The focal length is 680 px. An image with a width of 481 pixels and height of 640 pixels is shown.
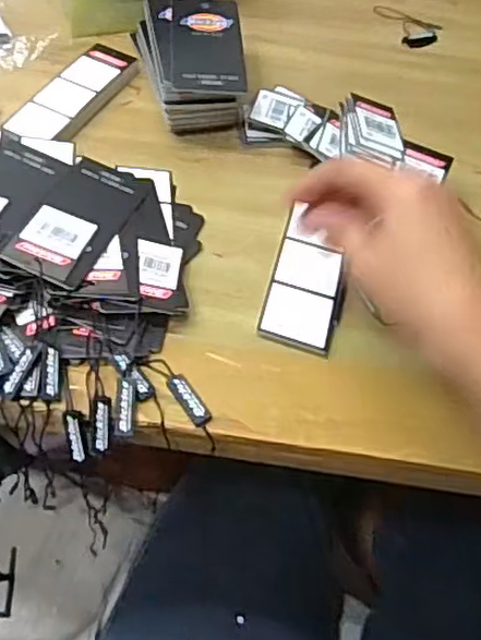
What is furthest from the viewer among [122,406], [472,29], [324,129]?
[472,29]

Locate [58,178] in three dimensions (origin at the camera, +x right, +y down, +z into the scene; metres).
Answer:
(-0.112, -0.087, 0.402)

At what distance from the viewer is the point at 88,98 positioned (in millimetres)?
456

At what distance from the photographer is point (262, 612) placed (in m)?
0.493

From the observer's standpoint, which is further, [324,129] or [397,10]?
[397,10]

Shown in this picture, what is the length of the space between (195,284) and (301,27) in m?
0.277

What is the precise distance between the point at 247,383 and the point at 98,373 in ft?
0.253

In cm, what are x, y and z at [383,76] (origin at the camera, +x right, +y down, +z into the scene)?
(11.2, -19.2, 53.2)

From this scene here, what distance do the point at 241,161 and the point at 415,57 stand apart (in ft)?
0.663

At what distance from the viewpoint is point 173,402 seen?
357mm

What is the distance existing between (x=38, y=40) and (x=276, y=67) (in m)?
0.188

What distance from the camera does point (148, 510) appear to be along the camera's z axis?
0.563 meters

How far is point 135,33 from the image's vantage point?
51.3cm

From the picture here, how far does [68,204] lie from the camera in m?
0.390

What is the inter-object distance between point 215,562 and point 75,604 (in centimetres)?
10.5

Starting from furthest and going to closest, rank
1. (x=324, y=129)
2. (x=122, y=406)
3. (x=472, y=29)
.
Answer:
1. (x=472, y=29)
2. (x=324, y=129)
3. (x=122, y=406)

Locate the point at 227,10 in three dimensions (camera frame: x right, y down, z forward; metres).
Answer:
(-0.008, -0.228, 0.475)

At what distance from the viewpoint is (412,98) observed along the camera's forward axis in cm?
52.2

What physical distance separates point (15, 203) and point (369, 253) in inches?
7.88

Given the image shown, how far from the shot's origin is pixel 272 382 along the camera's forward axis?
0.374 m

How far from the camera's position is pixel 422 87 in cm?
53.3

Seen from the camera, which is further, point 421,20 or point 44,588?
point 421,20
